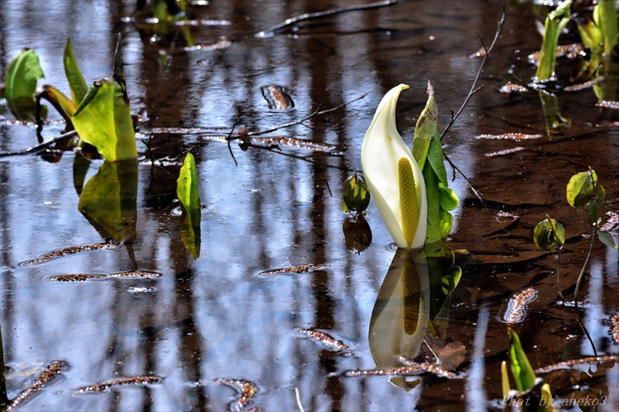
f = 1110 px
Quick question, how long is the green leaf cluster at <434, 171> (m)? 0.17
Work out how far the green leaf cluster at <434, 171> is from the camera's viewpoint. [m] 1.21
